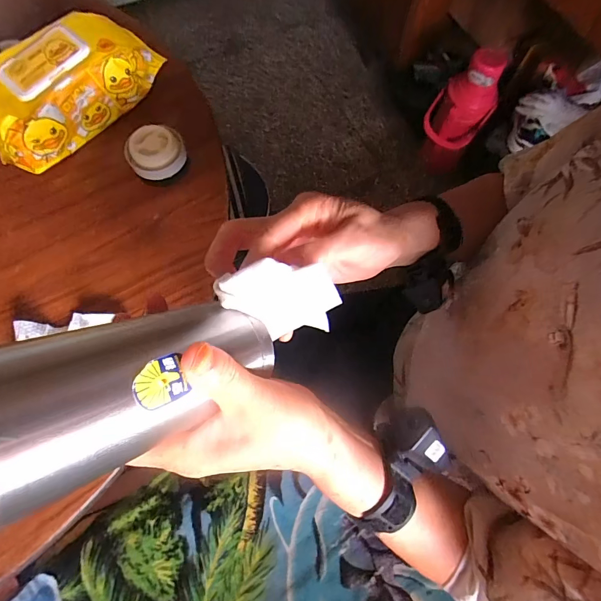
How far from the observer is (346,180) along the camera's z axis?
1.31 metres

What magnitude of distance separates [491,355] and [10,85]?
560 millimetres

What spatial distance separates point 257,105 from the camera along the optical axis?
4.828 feet

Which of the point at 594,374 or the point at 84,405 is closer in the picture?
the point at 84,405

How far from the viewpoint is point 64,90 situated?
40.4 cm

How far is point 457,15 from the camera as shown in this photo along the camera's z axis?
48.03 inches

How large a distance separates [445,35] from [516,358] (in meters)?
1.40

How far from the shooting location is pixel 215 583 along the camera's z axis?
554mm

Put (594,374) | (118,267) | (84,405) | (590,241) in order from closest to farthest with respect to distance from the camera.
1. (84,405)
2. (594,374)
3. (590,241)
4. (118,267)

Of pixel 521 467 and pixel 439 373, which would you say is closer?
pixel 521 467

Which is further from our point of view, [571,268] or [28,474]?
[571,268]

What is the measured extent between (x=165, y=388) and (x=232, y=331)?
0.06 metres

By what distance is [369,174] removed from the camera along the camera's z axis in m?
1.32

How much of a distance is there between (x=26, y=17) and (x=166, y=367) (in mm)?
653

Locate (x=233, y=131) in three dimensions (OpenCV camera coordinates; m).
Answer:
(-0.254, -0.641, 1.406)

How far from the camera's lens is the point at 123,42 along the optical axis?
17.17 inches

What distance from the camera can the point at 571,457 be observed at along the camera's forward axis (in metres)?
0.23

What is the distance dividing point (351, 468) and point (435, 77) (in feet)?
5.02

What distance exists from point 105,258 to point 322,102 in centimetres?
134.5

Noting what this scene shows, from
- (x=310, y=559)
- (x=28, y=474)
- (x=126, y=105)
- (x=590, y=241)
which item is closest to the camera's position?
(x=28, y=474)

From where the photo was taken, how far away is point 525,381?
0.27m

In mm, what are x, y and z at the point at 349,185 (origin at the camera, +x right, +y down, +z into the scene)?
(167, -391, 1261)

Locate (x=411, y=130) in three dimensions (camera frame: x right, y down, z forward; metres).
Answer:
(0.413, -0.634, 1.379)
